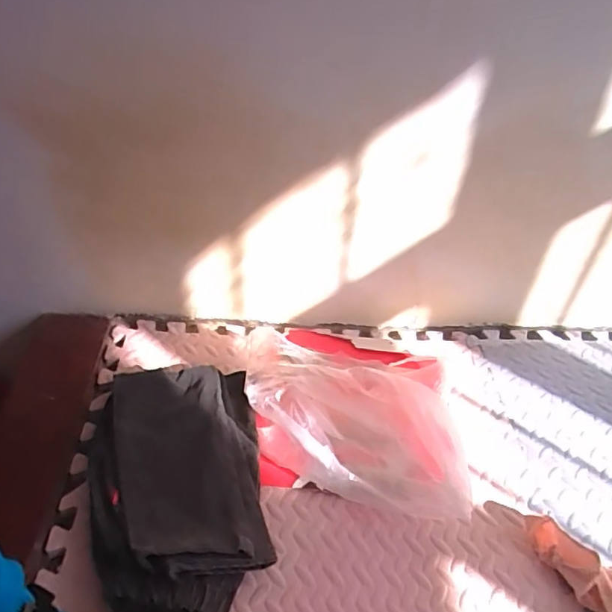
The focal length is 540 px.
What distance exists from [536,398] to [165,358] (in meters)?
0.567

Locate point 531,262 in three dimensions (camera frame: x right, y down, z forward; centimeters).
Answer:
(35.4, -7.0, 85.6)

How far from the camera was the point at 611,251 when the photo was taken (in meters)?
0.853

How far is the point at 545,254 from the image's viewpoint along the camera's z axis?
84.8 cm

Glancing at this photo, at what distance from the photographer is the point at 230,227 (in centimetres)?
80.1

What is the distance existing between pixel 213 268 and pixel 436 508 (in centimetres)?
46.2

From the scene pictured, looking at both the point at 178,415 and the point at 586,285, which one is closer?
the point at 178,415

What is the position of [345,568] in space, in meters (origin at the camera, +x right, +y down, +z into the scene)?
(0.044, 0.295, 0.611)

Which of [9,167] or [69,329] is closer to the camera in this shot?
[9,167]

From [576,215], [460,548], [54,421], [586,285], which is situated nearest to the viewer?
[460,548]

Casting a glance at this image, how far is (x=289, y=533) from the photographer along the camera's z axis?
25.10 inches

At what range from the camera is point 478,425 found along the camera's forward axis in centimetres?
78.6

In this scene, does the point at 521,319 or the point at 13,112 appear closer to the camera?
the point at 13,112

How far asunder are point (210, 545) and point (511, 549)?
356 millimetres

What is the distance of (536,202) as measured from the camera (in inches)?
30.96

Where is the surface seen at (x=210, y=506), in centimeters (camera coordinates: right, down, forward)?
(-11.0, 23.0, 62.0)

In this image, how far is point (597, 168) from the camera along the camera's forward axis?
0.746m

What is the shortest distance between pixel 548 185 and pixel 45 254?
74.7 centimetres

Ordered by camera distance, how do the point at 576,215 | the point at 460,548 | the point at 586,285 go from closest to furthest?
the point at 460,548 < the point at 576,215 < the point at 586,285

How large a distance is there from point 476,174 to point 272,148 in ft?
0.931

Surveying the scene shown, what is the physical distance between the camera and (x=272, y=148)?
0.731 m

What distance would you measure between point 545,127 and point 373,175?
0.225m

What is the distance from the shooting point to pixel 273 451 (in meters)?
0.706
